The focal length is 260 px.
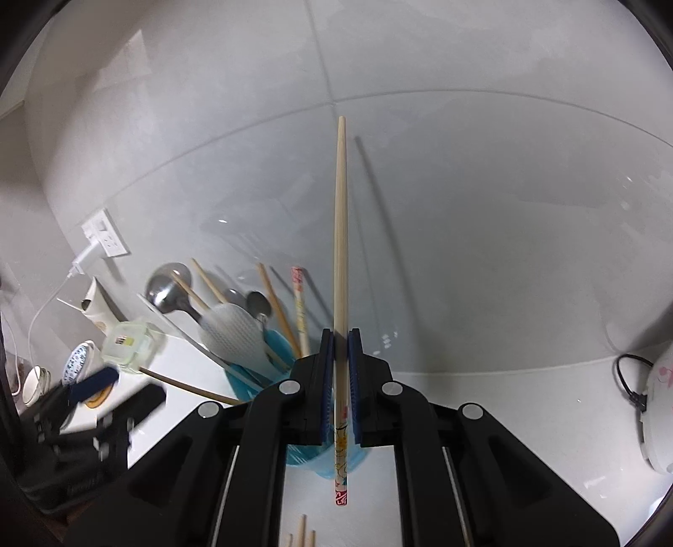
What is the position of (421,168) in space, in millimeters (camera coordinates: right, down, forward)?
(54, -73, 163)

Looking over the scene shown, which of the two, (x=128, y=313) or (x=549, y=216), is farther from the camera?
(x=128, y=313)

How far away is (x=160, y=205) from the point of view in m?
0.24

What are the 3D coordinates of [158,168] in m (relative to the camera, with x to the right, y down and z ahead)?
(-0.194, -0.112, 0.205)

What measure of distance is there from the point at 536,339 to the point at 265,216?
13.16 inches

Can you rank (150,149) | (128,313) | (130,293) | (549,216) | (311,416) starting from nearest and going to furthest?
(311,416) < (549,216) < (150,149) < (130,293) < (128,313)

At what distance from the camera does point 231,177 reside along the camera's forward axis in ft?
0.66

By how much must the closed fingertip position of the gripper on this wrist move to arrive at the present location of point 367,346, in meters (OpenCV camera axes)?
(0.030, 0.056, 0.191)

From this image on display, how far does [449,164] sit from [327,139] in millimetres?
86

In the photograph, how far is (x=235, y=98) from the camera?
5.94 inches

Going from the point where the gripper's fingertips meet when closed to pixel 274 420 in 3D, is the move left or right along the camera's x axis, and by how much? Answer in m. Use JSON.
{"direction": "left", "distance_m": 0.020}

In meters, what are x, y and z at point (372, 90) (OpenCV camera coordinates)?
(0.019, -0.117, 0.135)

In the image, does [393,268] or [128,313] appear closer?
[393,268]

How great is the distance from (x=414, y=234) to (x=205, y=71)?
21.9 cm

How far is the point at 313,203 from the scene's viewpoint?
0.20m

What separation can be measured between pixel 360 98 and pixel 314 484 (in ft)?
1.30

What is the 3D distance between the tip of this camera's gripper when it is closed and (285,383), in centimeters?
5.3

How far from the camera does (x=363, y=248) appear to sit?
221 mm

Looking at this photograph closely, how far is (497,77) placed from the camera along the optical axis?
0.343 ft

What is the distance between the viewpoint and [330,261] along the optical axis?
239 mm

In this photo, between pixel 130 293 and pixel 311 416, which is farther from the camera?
pixel 130 293

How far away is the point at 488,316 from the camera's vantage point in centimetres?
23.9

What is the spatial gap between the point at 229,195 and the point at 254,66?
118 millimetres

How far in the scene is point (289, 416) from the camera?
0.231 ft

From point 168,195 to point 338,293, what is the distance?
23.4cm

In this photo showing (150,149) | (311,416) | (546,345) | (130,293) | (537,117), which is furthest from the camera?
(130,293)

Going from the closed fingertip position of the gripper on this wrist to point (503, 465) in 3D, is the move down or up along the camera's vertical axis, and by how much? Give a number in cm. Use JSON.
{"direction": "down", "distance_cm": 1.7}
